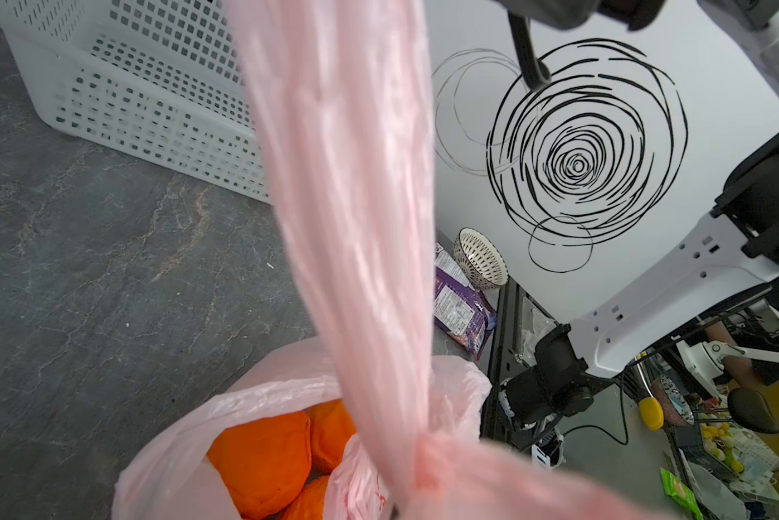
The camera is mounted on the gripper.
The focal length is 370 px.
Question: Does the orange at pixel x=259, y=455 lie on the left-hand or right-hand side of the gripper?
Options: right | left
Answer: left

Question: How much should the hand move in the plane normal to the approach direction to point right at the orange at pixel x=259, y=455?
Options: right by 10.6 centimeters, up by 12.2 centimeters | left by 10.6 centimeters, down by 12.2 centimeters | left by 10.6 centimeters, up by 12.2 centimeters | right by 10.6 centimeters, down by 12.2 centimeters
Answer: left by 10.6 centimeters, down by 12.2 centimeters

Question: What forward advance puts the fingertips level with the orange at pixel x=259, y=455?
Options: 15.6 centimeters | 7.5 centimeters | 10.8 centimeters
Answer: 10.8 centimeters

